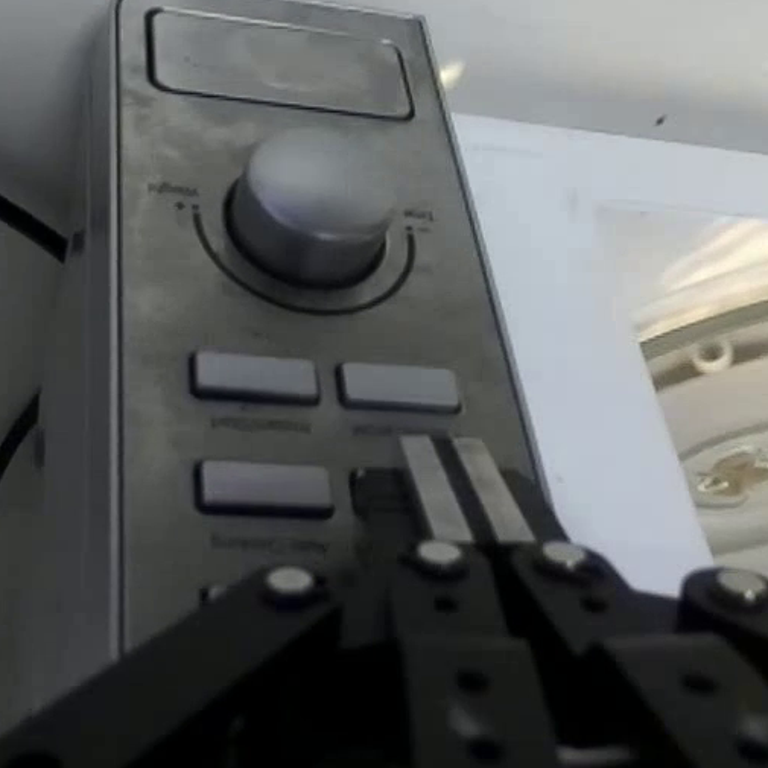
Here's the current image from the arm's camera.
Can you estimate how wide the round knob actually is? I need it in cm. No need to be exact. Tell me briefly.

Close to 3 centimetres.

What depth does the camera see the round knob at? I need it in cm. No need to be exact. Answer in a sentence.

It's roughly 20 centimetres from the lens.

